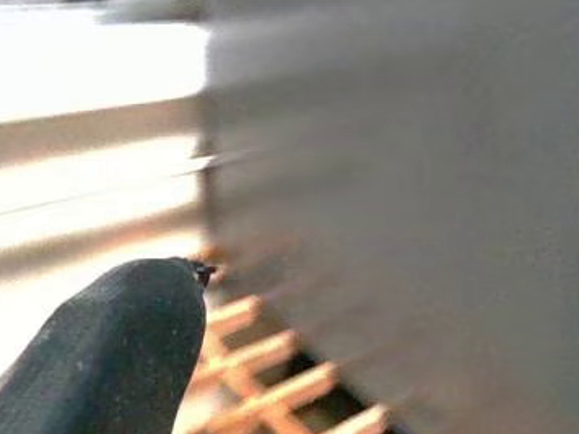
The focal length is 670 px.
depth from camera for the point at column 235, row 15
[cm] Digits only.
38.5
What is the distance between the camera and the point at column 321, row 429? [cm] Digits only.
38.2
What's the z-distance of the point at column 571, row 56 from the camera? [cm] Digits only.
21.3
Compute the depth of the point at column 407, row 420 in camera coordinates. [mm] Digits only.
350
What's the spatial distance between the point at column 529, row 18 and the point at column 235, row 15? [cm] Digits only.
20.3
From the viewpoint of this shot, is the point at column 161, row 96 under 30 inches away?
yes
